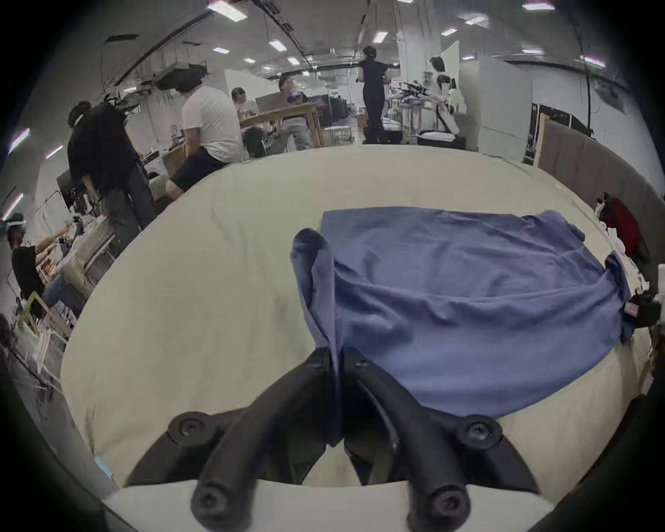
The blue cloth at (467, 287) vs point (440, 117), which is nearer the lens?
The blue cloth at (467, 287) is closest.
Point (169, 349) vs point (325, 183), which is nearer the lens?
Point (169, 349) is closest.
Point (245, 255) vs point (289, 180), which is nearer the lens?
Point (245, 255) is closest.
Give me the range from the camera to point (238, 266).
About 10.6 inches from the camera.
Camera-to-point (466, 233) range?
That's 9.8 inches.
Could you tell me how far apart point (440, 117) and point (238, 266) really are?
Best guess: 127.4 inches.
